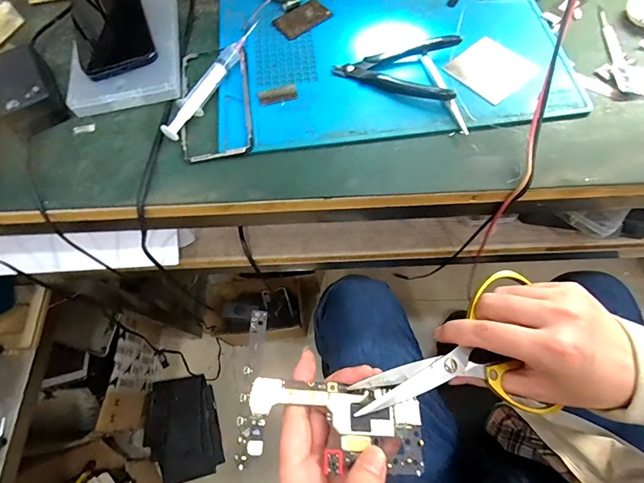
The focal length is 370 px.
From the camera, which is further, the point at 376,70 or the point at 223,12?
the point at 223,12

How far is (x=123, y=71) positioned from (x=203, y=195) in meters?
0.157

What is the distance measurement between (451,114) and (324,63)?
0.140 meters

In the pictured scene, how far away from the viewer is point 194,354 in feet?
3.319

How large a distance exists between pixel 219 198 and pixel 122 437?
0.936 metres

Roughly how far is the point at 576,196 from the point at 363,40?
10.27 inches

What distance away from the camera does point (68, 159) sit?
342mm

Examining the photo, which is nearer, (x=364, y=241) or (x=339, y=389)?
(x=339, y=389)

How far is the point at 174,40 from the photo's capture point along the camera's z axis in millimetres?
386

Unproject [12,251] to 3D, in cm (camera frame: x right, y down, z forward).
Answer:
(-35.8, 1.1, 42.3)

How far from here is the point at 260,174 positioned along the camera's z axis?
12.99 inches

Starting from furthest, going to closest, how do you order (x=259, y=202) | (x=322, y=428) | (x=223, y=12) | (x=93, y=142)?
1. (x=223, y=12)
2. (x=93, y=142)
3. (x=259, y=202)
4. (x=322, y=428)

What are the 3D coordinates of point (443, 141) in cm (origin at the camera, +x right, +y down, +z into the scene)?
(11.2, -9.2, 33.6)

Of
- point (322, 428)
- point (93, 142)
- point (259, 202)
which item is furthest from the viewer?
point (93, 142)

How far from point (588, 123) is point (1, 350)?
75.3cm

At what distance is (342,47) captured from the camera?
38.7 cm

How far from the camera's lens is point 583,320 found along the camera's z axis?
0.803ft

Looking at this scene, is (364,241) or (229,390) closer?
(364,241)

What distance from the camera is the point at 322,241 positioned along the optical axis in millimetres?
458

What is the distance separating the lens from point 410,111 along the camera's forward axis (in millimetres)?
347

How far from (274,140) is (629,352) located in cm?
32.1

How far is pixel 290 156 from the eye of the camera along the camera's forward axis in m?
0.338

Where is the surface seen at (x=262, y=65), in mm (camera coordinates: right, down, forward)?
(-62, -184, 380)
